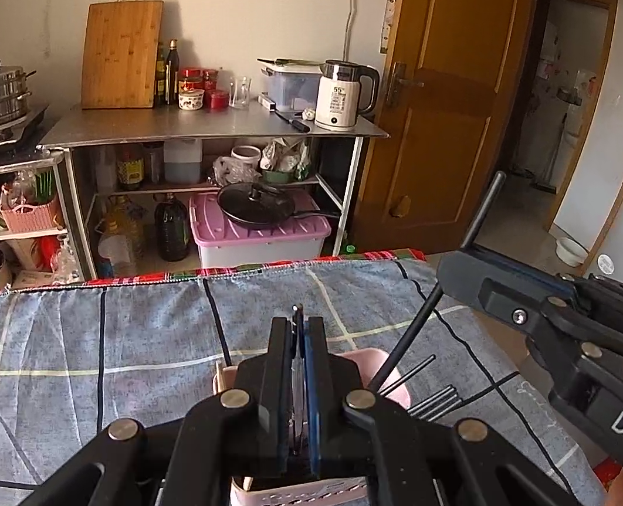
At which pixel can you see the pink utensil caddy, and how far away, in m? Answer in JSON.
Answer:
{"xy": [304, 499], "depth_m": 0.271}

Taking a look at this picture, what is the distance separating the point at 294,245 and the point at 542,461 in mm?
1154

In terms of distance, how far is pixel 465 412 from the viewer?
402 mm

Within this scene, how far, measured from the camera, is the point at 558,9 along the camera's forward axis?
6.931ft

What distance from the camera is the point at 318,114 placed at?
1.198 meters

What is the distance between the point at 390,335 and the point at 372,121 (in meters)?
1.080

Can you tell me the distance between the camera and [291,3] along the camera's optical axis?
1249 mm

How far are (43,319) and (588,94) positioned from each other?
4.315m

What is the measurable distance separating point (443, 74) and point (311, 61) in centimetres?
55.4

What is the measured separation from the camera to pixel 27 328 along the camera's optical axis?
1.252 ft

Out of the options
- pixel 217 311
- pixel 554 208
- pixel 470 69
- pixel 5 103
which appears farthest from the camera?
pixel 554 208

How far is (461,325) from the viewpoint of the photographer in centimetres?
53.4

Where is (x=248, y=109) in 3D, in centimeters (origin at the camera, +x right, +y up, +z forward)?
(-24.6, 56.2, 132.0)

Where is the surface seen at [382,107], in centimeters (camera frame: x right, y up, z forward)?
(27.9, 56.3, 130.7)

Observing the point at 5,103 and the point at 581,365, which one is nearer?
the point at 581,365

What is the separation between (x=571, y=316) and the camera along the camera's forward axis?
0.303 feet

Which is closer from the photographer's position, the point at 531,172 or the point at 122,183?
the point at 122,183

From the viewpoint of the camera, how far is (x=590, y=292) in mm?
116
